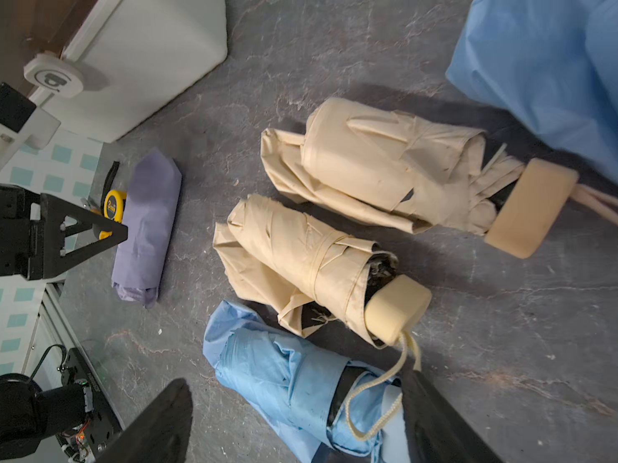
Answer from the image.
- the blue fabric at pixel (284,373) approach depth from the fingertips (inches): 4
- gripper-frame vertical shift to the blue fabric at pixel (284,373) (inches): 4 down
